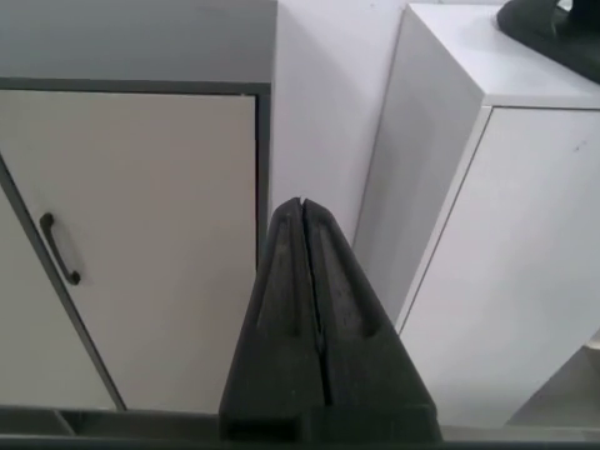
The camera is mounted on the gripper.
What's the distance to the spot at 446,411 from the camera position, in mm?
About 731 millimetres.
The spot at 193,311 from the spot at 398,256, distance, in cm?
About 26.2 centimetres.
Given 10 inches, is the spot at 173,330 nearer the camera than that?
No.
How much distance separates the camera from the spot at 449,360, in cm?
About 59.7 centimetres.
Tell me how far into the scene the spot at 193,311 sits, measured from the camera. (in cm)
About 50.7 centimetres.
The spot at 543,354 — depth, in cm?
About 59.2 centimetres.
